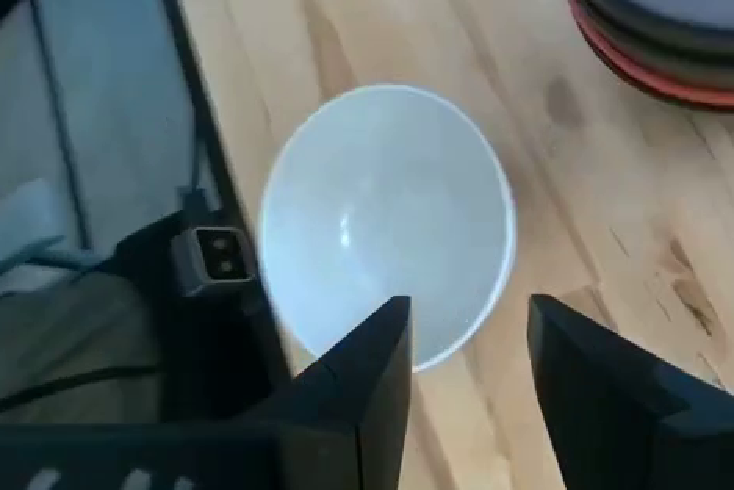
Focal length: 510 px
Question: How far is the white bowl near (x=388, y=215) laterally from where the fingertips are? Answer in centimetres. Round it. Use signs: + is right.
Answer: -3

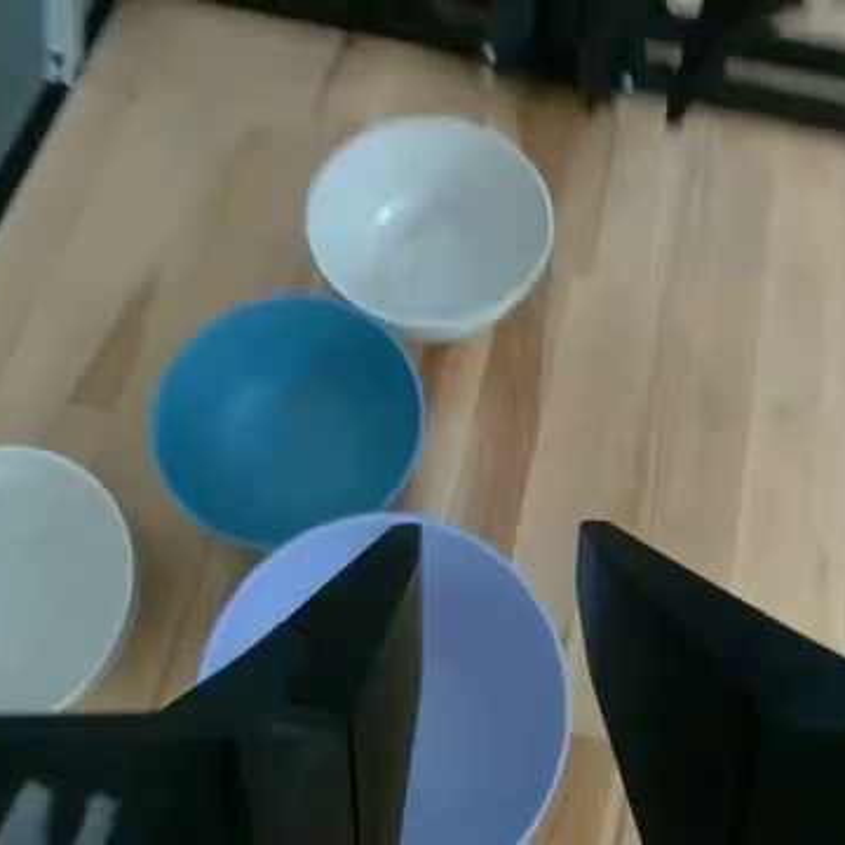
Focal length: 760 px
Question: How far is the blue bowl near (x=289, y=397) laterally from where the fingertips are? Answer in centimetres. Round it. Use signs: + is right.
Answer: -10

